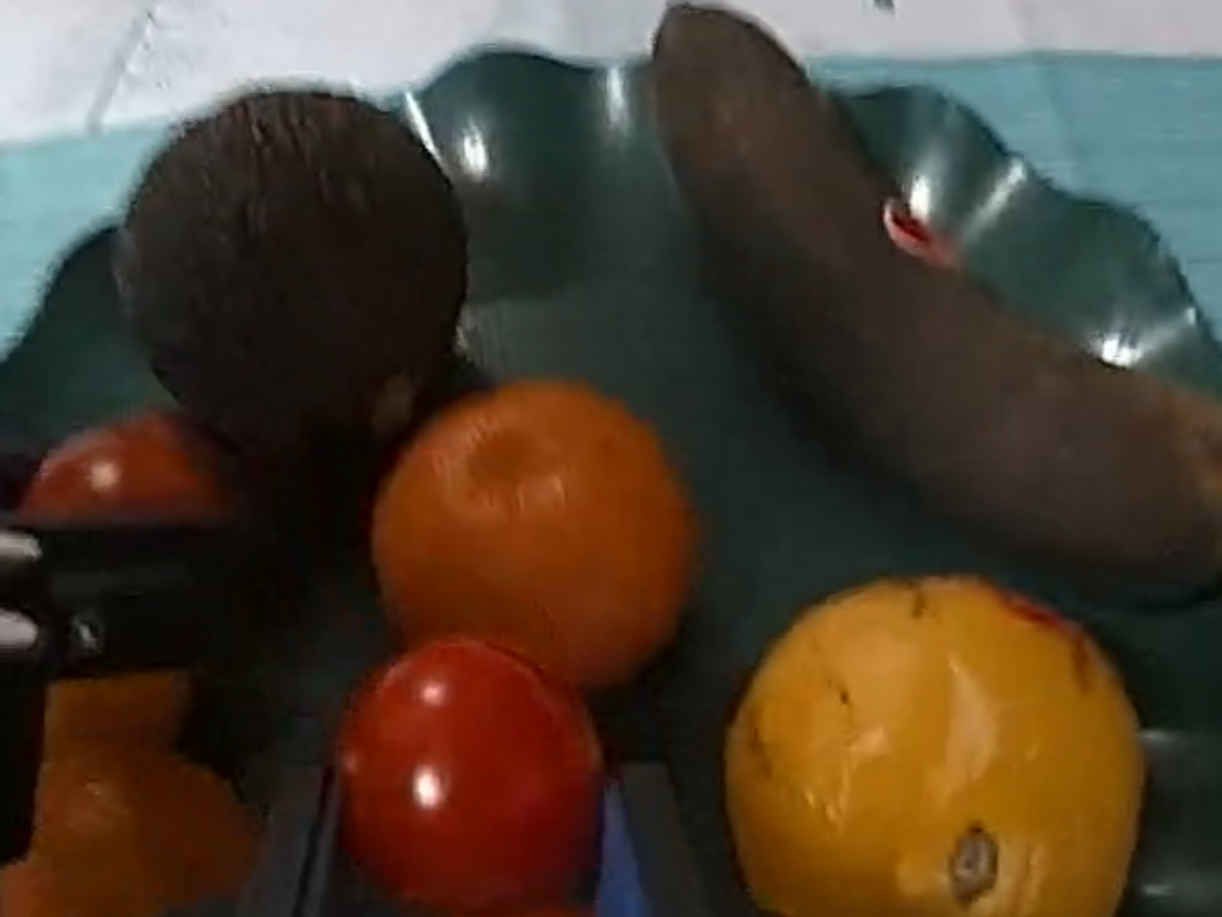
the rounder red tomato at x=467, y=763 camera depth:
4.5 inches
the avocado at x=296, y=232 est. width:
2.2 inches
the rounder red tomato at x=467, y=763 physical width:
1.0 inches
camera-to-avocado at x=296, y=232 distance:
7.4 inches
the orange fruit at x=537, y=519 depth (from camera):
6.5 inches
